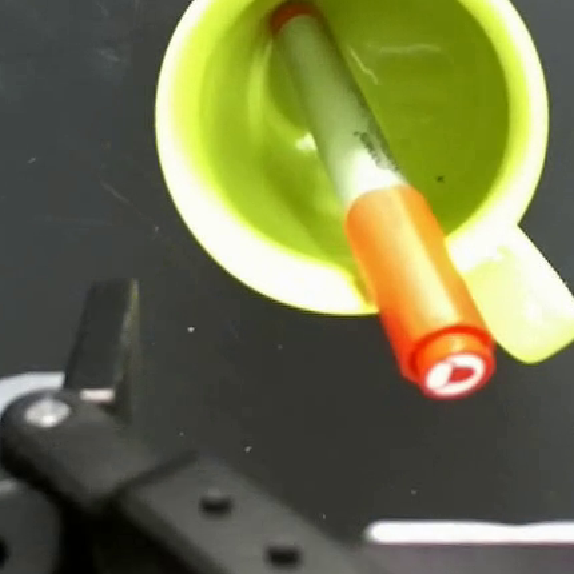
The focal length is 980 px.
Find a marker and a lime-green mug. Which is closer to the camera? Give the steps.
Marker: pixel (429, 314), depth ≈ 18.9 cm
Lime-green mug: pixel (429, 31), depth ≈ 28.4 cm
Compare the depths: 18.9 < 28.4
Closer to the camera: marker
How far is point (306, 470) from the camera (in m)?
0.33
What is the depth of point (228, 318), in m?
0.33
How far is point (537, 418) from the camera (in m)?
0.31
